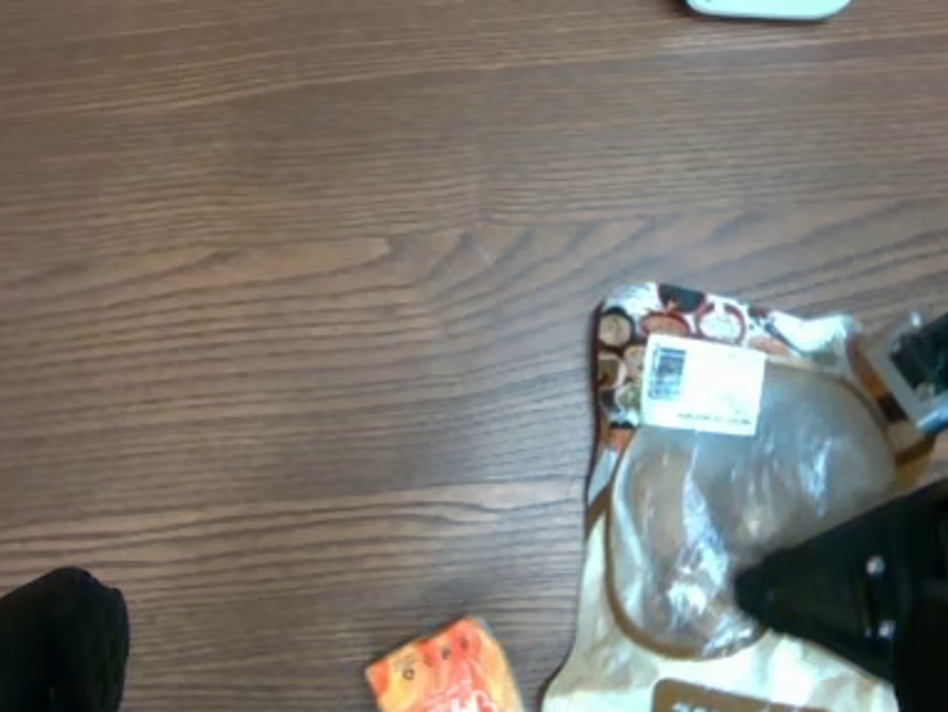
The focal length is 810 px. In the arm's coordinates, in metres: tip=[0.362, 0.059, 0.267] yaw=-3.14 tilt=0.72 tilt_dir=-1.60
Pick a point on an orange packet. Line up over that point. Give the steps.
Orange packet: pixel (450, 703)
Where the gripper would land: (478, 569)
Offset right in the image ≈ -0.011 m
Offset up in the image ≈ -0.050 m
Image right, in the arm's axes = (cos(yaw), sin(yaw)) = (cos(-3.14), sin(-3.14)) = (-1.000, -0.002)
Image up, in the arm's axes = (-sin(yaw), cos(yaw)) = (0.002, -1.000)
Move = offset right * image right + offset up * image up = -0.011 * (-1.000, -0.002) + (-0.050) * (0.002, -1.000) = (0.011, 0.050) m
New position = tip + move = (0.362, 0.059) + (0.011, 0.050) = (0.373, 0.109) m
Length of the move = sqrt(0.011^2 + 0.050^2) = 0.051 m
Lined up already (within 0.02 m)? 0.051 >= 0.02, so no
